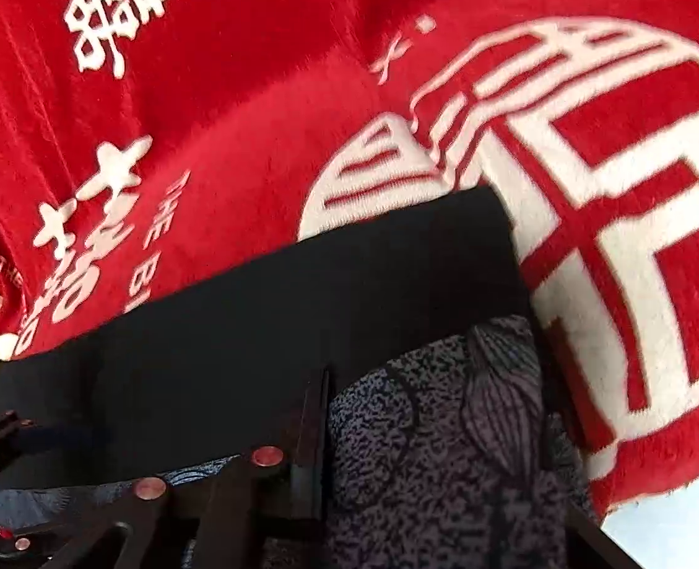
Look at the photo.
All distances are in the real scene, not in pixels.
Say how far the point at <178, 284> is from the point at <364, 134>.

I'd say 17.9 centimeters.

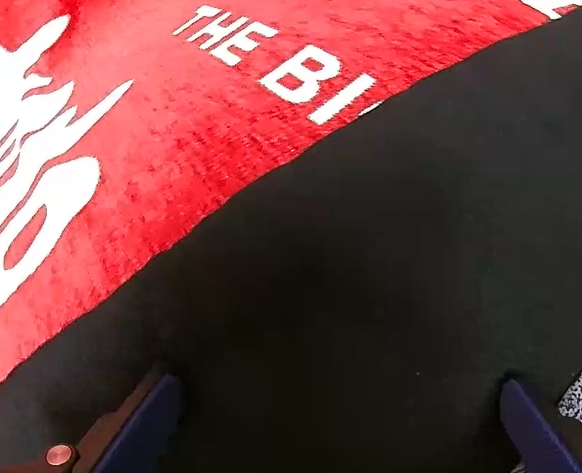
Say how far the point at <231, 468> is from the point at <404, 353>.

I'd say 5.9 centimeters.

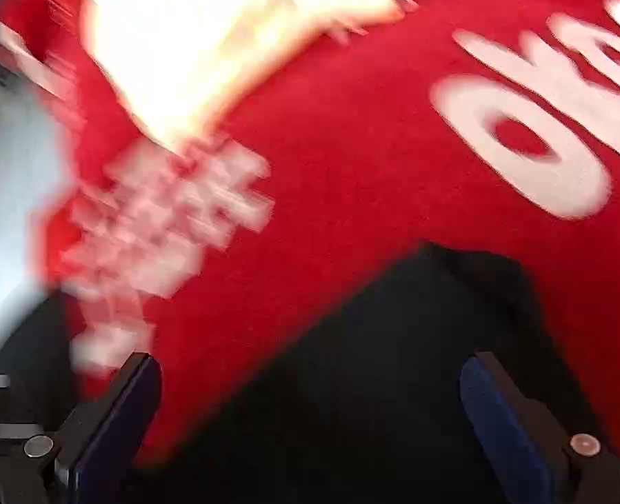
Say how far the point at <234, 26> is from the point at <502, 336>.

I'd say 36.8 centimeters.

